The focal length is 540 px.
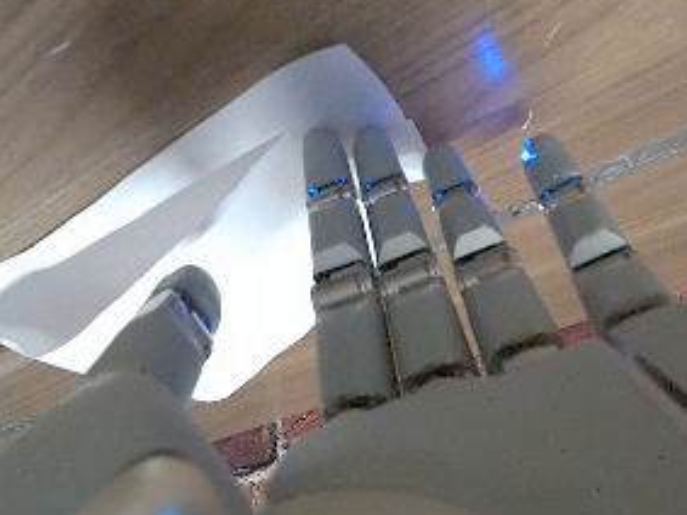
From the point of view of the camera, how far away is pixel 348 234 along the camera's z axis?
0.361 feet

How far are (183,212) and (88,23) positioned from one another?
57 mm

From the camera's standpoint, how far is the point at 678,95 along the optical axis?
16.3 cm

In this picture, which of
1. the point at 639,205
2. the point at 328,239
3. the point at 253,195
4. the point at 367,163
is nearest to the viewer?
the point at 328,239

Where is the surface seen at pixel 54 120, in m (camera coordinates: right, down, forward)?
(-0.068, -0.030, 0.126)

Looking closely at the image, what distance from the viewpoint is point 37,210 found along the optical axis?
152 mm

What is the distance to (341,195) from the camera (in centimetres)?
12.1

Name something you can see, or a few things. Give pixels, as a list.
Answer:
- sheet (178, 253)

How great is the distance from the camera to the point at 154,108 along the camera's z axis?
0.423 ft

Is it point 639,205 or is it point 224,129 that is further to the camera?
point 639,205

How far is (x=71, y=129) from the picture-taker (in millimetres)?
129

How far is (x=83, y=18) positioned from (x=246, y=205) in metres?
0.06

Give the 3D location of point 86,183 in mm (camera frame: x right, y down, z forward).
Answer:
(-71, -19, 147)

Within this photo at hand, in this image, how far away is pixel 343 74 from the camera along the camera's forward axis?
128 mm

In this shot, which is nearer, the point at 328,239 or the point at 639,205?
the point at 328,239

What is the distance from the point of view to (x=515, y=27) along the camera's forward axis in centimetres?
12.9

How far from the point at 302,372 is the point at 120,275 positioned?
16.0 cm

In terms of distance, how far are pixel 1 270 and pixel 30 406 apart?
0.463 ft
